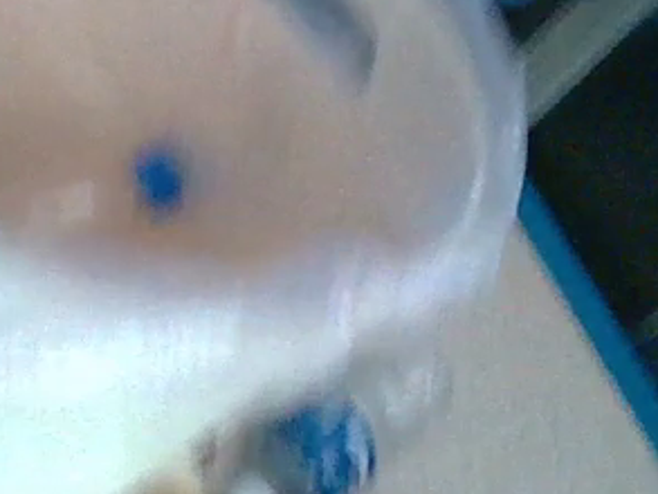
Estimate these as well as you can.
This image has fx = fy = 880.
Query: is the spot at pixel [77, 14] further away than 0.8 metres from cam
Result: No
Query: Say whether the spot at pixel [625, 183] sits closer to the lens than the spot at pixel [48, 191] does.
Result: No
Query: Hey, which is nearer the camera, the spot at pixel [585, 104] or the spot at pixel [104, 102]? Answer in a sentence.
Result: The spot at pixel [104, 102] is in front.
